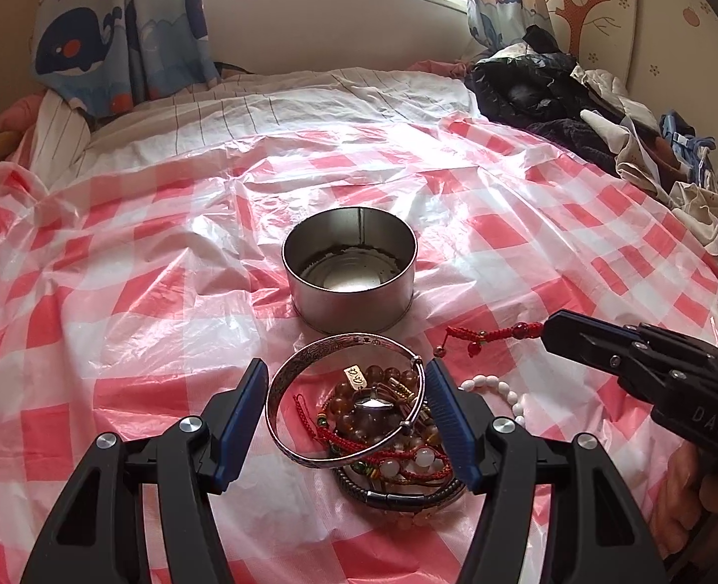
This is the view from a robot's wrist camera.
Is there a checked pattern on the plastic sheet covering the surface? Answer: Yes, it's checked.
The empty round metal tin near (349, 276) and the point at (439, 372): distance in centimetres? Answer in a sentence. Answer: I get 16.0 centimeters.
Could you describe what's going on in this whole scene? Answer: A black gripper is over a pile of beaded and corded bracelets, with a silver-coloured bangle between its jaws, while a second black gripper on the right has a red cord bracelet at its tip. A round metal tin stands on a red and white checked plastic sheet. Behind it are striped bedding, a whale-patterned curtain and a heap of clothes.
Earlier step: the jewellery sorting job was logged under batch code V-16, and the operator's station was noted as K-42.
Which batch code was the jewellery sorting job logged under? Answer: The job was logged under batch code V-16.
